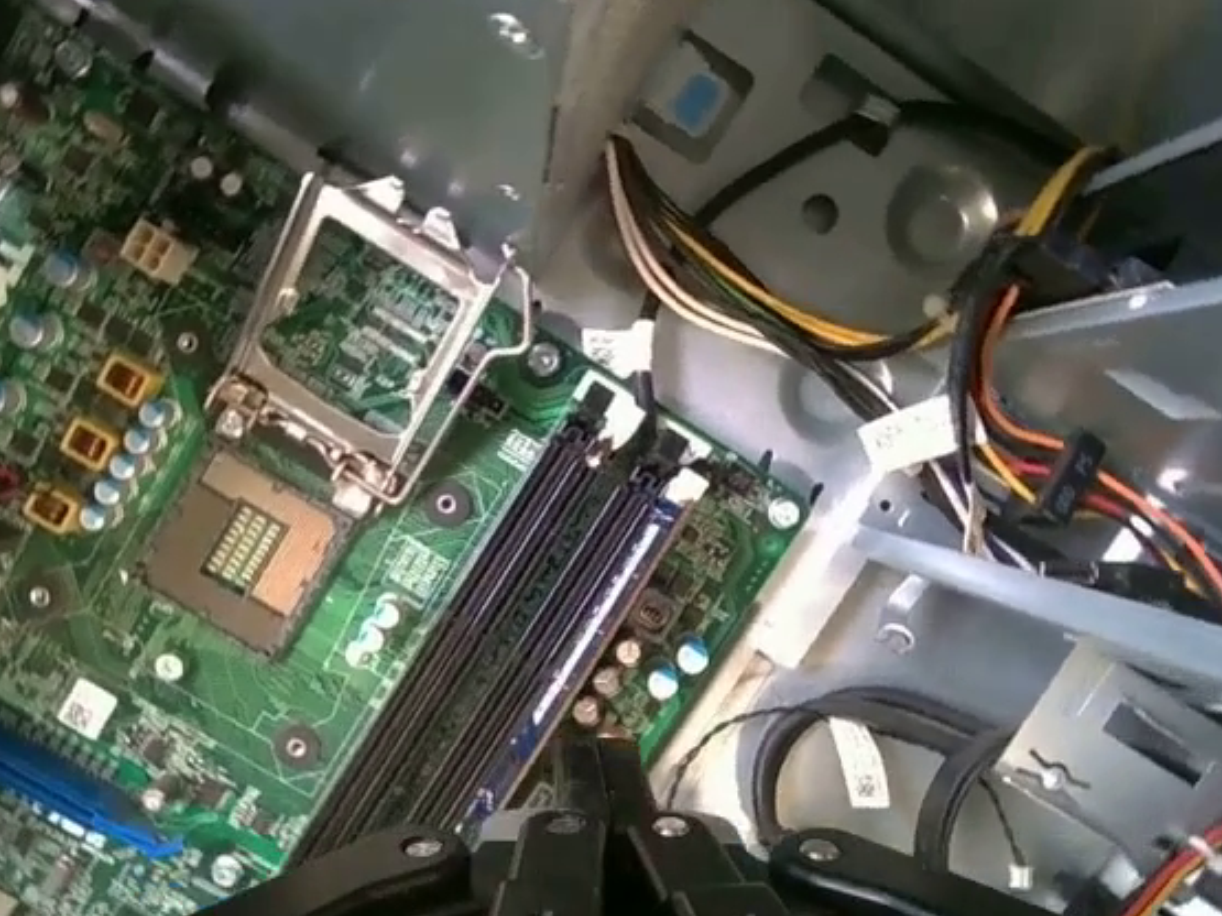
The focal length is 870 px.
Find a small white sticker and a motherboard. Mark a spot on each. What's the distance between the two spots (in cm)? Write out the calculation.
Small white sticker: pixel (859, 758), depth ≈ 22.9 cm
Motherboard: pixel (238, 562), depth ≈ 21.8 cm
Offset in the image plane ≈ 16.9 cm
Depth offset = 22.9 - 21.8 = 1.1 cm
Straight-line distance = √(offset in the image plane² + depth offset²) = √(16.9² + 1.1²) = 16.9 cm
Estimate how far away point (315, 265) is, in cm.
21.1
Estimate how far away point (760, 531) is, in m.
0.223
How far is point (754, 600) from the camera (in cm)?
23.4
